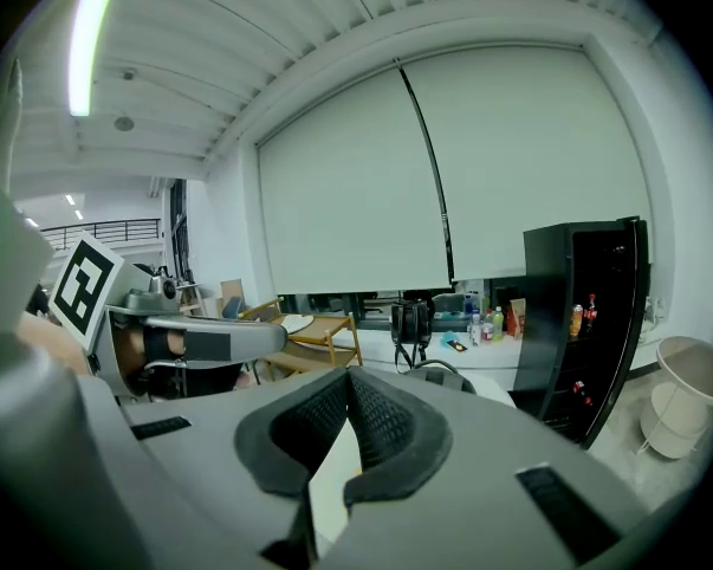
Q: Estimate how far from the lens the spot at pixel (194, 253) is. Answer in meters.
A: Around 2.52 meters.
Q: Could you estimate how far the spot at pixel (283, 193) is from the camera? Answer in meters.
A: 1.56 meters, roughly.
Q: Say the depth of the spot at pixel (361, 155). Answer in meters.
A: About 1.15 meters from the camera.
Q: Say which is nearer to the lens: the spot at pixel (423, 286) or the spot at pixel (382, 304).
A: The spot at pixel (423, 286) sits closer.
Q: What's the range from the camera to the spot at pixel (447, 193)? Answer in meters.
A: Roughly 0.97 meters.
Q: what depth is the spot at pixel (304, 347) at
Answer in meters.
A: The depth is 1.24 meters.
